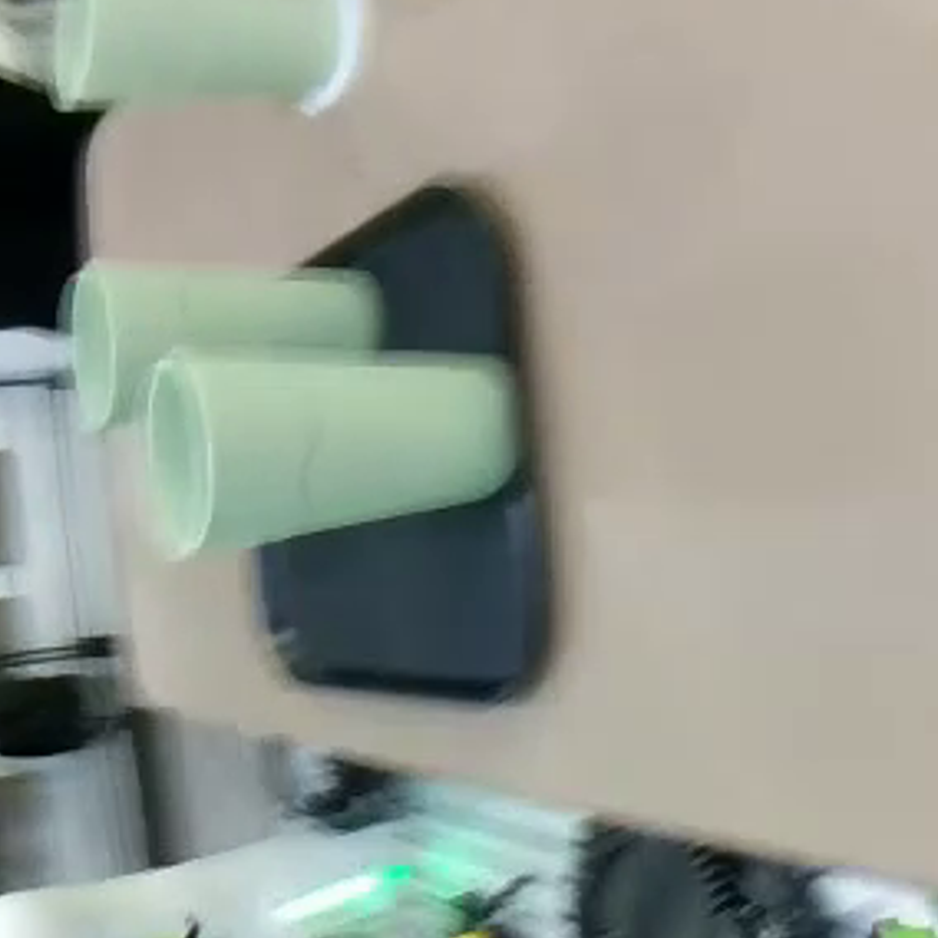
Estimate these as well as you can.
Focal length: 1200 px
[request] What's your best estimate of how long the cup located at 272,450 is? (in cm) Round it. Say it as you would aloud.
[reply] seventeen centimetres
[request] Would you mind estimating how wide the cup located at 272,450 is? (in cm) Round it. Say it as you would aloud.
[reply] seven centimetres
